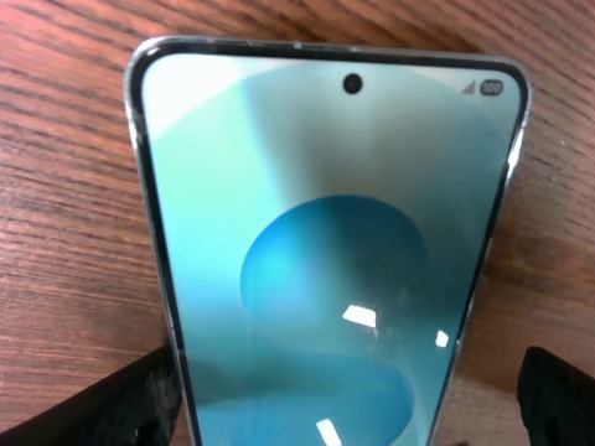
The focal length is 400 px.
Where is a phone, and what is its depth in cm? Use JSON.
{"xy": [326, 153], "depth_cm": 7.0}
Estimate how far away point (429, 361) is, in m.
0.102
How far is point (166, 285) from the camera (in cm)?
7.8
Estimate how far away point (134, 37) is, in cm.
6.3
